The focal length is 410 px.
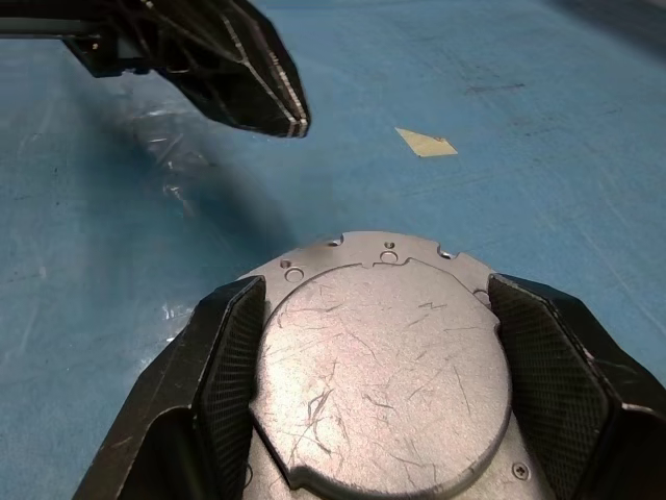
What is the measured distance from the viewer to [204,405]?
0.203 ft

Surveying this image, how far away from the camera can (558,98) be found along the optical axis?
286 mm

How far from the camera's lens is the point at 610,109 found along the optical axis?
282mm

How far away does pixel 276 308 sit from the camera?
9.8 cm

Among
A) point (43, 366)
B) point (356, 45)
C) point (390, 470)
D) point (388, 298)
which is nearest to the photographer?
point (390, 470)

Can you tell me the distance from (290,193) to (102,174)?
0.09 meters

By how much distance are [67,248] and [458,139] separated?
0.20 metres

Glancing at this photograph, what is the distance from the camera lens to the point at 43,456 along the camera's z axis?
0.378 ft

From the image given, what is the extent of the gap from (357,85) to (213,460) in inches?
9.92

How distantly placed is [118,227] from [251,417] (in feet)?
0.41

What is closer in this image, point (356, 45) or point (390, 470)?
point (390, 470)

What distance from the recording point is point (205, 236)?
173 millimetres

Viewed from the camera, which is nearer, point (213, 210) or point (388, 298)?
point (388, 298)

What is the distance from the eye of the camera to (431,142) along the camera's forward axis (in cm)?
23.2

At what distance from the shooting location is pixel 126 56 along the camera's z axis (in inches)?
5.01

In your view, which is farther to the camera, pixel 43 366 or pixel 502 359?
pixel 43 366

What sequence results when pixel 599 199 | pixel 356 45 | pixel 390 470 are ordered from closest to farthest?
pixel 390 470 < pixel 599 199 < pixel 356 45

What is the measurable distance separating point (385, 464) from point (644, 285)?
162mm

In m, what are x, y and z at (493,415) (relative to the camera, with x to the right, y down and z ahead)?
(0.031, 0.031, 0.078)

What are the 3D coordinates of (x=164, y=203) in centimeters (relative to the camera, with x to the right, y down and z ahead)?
(-7.3, -2.2, 18.4)

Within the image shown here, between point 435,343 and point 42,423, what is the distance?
117 millimetres

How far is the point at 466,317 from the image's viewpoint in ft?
0.31

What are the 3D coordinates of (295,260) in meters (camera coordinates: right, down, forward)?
(-0.009, 0.002, 0.112)
